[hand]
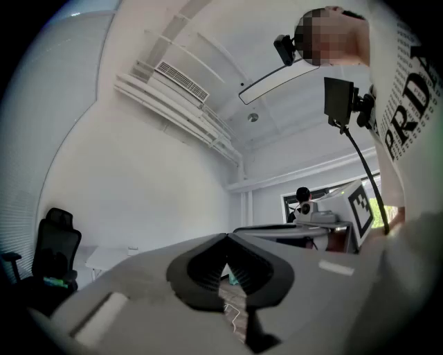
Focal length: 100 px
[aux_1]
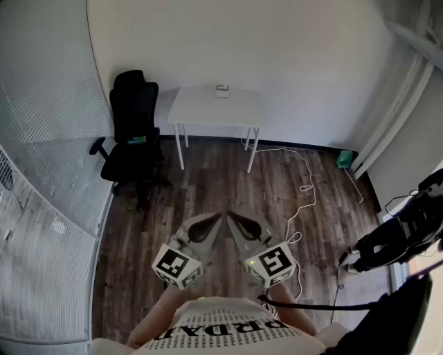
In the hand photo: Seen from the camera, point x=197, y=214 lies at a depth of 1.85 metres.
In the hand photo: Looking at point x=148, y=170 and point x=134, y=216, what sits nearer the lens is point x=134, y=216.
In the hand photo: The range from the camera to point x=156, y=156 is 1.53 metres.
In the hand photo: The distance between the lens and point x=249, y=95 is 1.28 metres.
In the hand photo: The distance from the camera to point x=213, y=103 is 1.89 metres.
